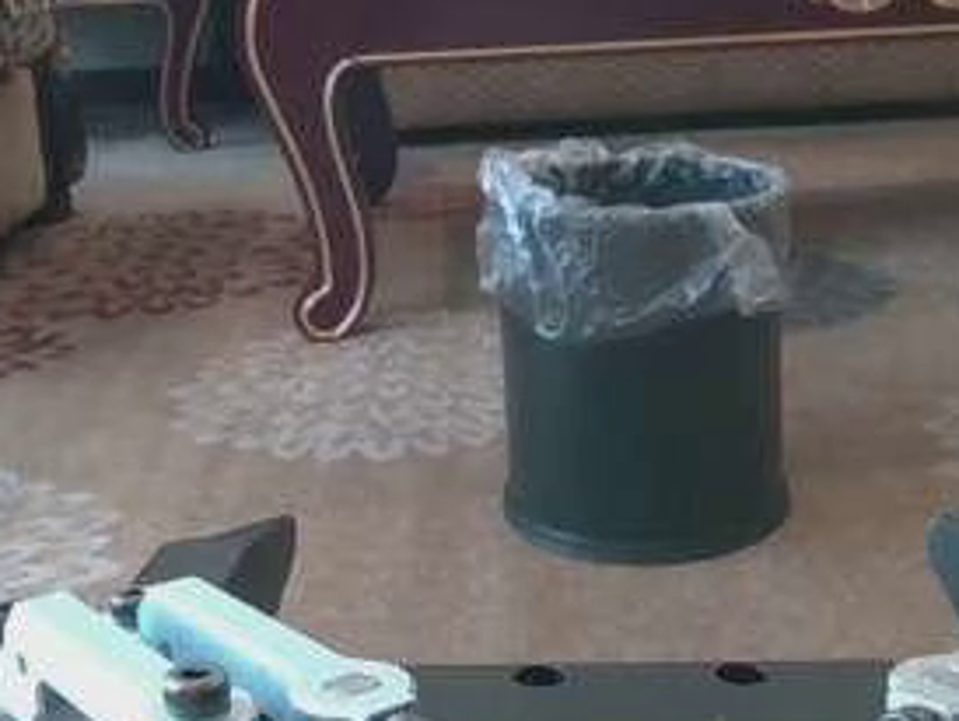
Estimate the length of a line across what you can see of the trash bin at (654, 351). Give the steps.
Real span ≈ 20.0 cm
Edges: (505, 351), (778, 351)
Span in pixels = 778 − 505 = 273 px
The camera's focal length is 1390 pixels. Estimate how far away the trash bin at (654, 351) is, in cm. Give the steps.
Distance = focal length × real span ÷ span in pixels = 1390 × 20.0 ÷ 273 = 101.8 cm
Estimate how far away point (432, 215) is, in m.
2.169
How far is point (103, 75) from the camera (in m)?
3.499
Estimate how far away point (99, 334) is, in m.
1.626
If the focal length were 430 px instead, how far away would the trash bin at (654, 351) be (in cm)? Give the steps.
Distance = focal length × real span ÷ span in pixels = 430 × 20.0 ÷ 273 = 31.5 cm
